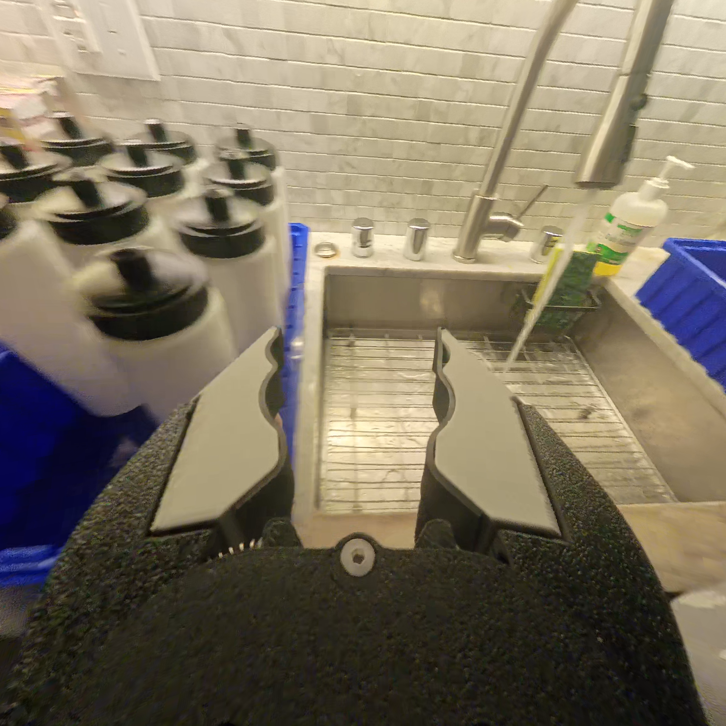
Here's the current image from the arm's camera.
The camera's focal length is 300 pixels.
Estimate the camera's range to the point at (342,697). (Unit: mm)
38 millimeters

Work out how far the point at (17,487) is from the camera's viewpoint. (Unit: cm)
27.3 centimeters

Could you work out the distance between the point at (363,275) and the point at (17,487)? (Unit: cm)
51.8 centimeters

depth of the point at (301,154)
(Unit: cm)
52.6 centimeters

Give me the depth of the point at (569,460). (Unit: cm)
7.4 centimeters

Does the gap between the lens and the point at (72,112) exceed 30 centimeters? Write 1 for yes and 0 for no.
1

